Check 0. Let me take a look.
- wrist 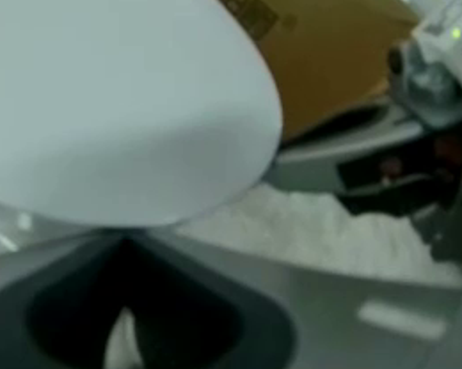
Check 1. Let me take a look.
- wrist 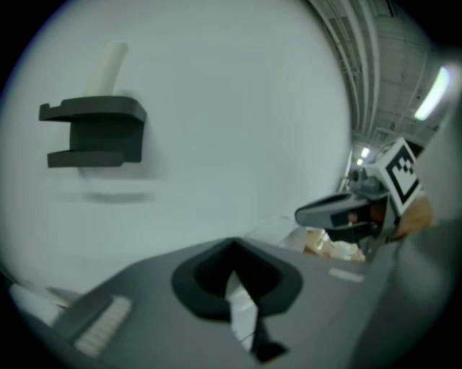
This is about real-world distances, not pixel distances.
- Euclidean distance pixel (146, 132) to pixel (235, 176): 24.1 cm
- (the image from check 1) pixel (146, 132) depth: 16.3 cm
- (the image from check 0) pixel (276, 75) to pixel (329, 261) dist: 72.8 cm
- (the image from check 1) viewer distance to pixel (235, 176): 31.3 cm
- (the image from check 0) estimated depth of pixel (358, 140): 15.2 cm
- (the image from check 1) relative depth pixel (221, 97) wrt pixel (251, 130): -7.5 cm
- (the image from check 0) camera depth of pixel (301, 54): 55.2 cm
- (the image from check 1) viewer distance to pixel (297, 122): 38.4 cm
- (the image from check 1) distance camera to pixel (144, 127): 15.9 cm
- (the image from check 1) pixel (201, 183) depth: 26.6 cm
